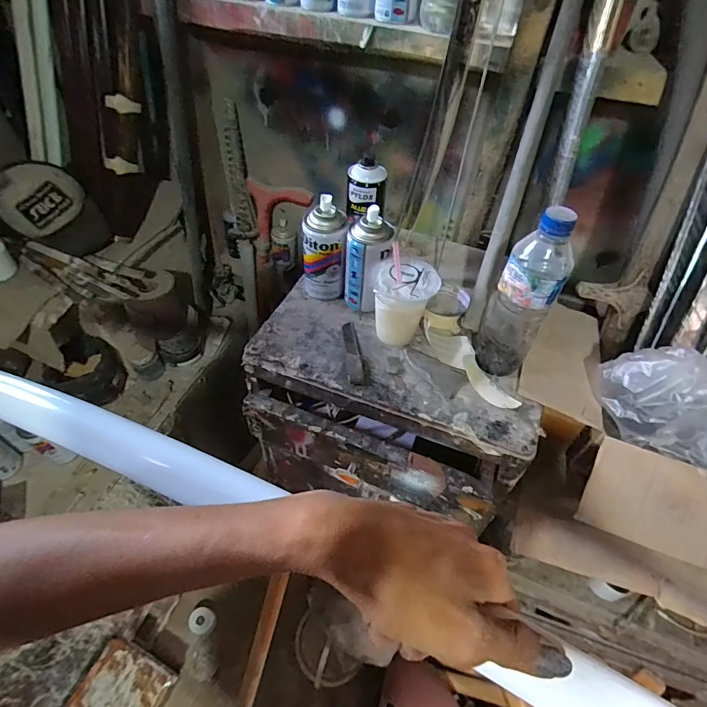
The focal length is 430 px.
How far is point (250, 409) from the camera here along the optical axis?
1.968 feet

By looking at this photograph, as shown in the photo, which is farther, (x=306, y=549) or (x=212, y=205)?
(x=212, y=205)

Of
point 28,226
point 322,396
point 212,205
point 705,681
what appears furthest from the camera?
point 212,205

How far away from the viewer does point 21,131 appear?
1.17m

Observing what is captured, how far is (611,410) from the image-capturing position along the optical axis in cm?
54.4

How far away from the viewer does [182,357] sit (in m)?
1.07

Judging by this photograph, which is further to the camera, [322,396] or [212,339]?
[212,339]

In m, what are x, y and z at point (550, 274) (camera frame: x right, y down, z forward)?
(0.211, -0.084, 0.465)

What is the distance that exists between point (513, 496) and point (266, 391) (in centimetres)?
37.7

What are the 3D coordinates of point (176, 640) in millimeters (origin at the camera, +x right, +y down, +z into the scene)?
(-504, 817, 1235)

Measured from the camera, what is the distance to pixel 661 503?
20.59 inches

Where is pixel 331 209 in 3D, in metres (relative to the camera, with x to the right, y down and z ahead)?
(-0.031, -0.198, 0.595)

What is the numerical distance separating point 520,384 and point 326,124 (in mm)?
672

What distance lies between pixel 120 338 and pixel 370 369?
0.71m

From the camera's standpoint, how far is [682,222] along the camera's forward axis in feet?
1.88

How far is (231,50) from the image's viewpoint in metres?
0.90

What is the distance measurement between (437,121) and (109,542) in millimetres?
707

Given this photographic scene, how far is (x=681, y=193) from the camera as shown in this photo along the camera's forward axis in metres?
0.57

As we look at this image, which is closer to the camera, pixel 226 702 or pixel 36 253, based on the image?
pixel 36 253

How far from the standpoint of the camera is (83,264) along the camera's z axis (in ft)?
2.95

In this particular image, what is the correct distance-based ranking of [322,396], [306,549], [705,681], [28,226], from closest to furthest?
[306,549] → [322,396] → [705,681] → [28,226]

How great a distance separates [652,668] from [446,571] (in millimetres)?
836

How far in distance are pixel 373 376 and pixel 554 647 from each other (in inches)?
15.18
